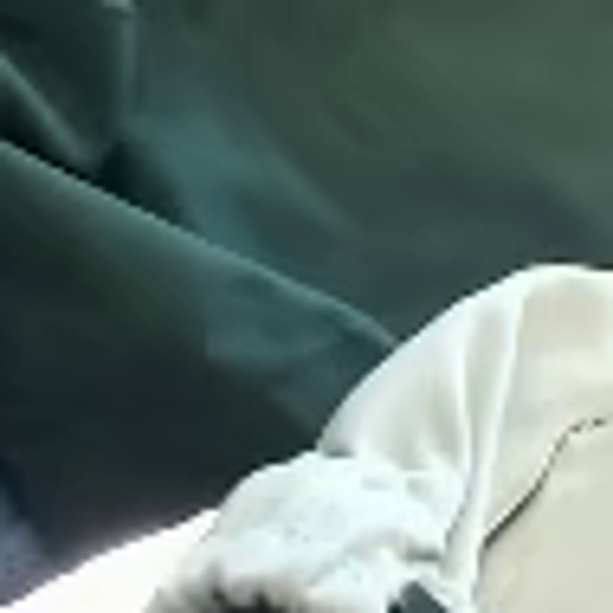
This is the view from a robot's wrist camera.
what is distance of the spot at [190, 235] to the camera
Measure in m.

0.270 m

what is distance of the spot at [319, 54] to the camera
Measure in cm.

32.1 cm

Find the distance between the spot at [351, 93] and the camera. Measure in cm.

32.6 cm

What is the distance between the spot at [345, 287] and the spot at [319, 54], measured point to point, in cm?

4.9 cm

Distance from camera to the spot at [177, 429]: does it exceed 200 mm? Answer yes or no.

yes

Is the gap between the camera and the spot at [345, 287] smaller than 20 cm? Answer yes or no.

no

